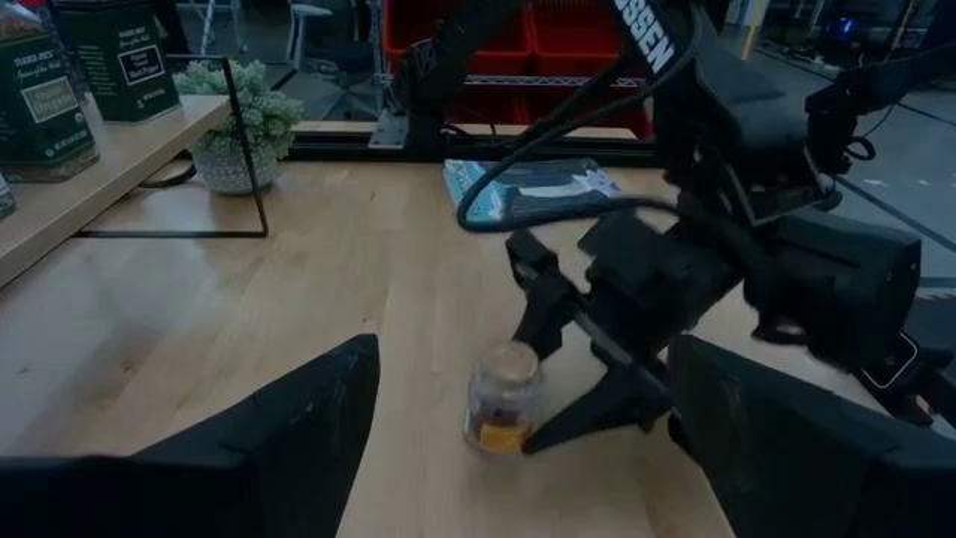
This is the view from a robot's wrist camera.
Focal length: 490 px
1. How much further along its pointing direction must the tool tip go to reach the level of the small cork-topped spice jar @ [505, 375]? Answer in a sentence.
The fingertips would draw level with the small cork-topped spice jar @ [505, 375] after a forward move of 11.9 cm.
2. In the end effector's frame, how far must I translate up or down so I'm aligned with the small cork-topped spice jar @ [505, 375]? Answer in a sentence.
In gripper coordinates, the vertical correction needed to align with the small cork-topped spice jar @ [505, 375] is 7.8 cm down.
